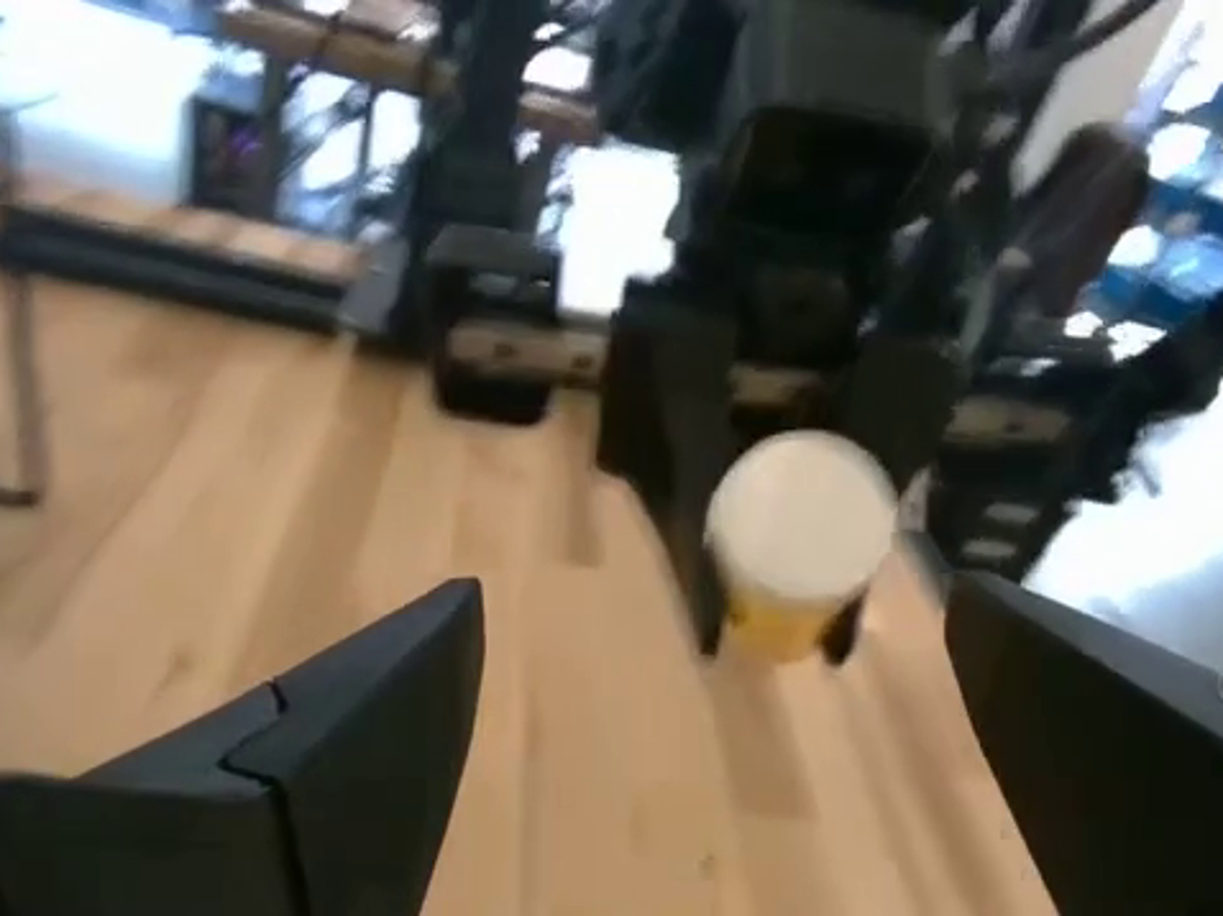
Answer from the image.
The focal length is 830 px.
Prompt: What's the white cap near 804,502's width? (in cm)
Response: 2.6

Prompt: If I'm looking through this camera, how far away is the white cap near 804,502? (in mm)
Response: 121

